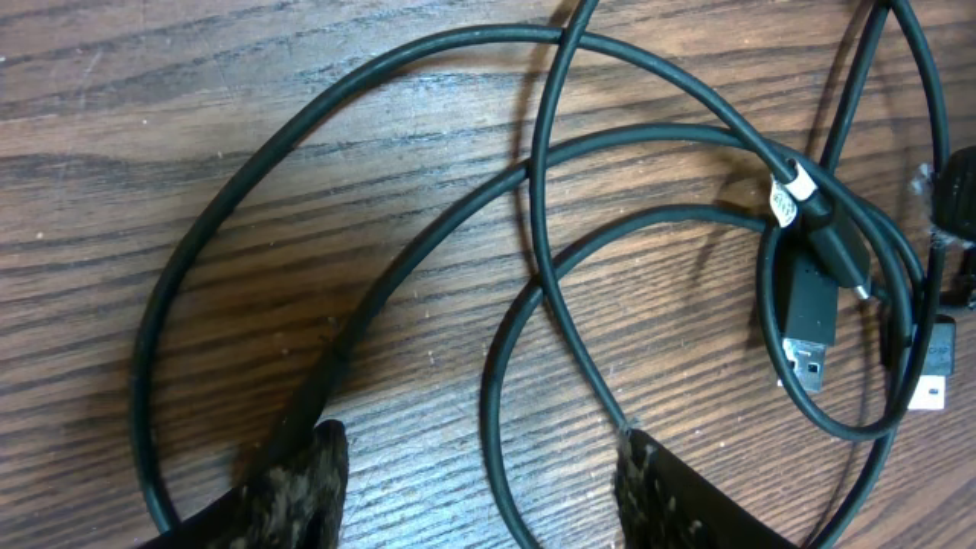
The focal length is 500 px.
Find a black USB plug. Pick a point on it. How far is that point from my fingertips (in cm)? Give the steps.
Where the fingertips would meet: at (484, 451), depth ≈ 9.5 cm
Black USB plug: at (804, 282), depth ≈ 13.3 cm
Forward = object depth − fingertip depth = 13.3 − 9.5 = 3.8 cm
Right of the fingertips ≈ 8.6 cm
Down from the fingertips ≈ -3.2 cm
Total distance = √(forward² + right² + down²) = √(3.8² + 8.6² + (-3.2)²) = 9.9 cm
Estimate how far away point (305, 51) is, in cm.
10.0
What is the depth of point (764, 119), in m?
0.13
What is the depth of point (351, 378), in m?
0.11
